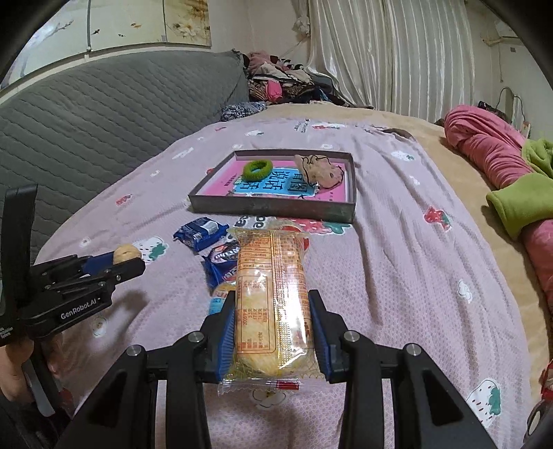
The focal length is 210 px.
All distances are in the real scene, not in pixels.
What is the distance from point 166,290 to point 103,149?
0.70 meters

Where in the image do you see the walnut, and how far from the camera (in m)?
(126, 254), 0.181 m

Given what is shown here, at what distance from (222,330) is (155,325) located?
174mm

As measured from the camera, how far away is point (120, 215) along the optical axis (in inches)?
15.34

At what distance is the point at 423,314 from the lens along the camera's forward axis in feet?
0.57

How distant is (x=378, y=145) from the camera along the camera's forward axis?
0.54 m

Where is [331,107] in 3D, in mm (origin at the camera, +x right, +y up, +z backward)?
(404, 954, -1255)

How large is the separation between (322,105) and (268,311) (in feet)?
5.46

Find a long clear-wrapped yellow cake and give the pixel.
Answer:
[271,294]

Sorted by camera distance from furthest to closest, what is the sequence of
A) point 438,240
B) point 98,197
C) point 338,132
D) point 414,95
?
1. point 414,95
2. point 338,132
3. point 98,197
4. point 438,240

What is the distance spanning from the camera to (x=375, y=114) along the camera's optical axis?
105.8 cm

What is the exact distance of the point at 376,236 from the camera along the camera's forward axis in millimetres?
275

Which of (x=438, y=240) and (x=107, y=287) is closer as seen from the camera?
(x=107, y=287)

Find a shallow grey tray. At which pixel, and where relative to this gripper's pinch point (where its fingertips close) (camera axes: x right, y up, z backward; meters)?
[270, 209], offset (-0.008, 0.089, -0.216)

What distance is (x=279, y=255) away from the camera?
11.4cm

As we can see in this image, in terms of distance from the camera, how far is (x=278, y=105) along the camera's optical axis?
4.772ft

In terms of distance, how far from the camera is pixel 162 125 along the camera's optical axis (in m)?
0.79

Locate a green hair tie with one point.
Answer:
(256, 169)

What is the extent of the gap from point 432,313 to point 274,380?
18.9 cm

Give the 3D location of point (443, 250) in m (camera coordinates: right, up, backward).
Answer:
(0.243, -0.013, -0.234)

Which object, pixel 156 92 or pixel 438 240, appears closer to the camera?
pixel 438 240
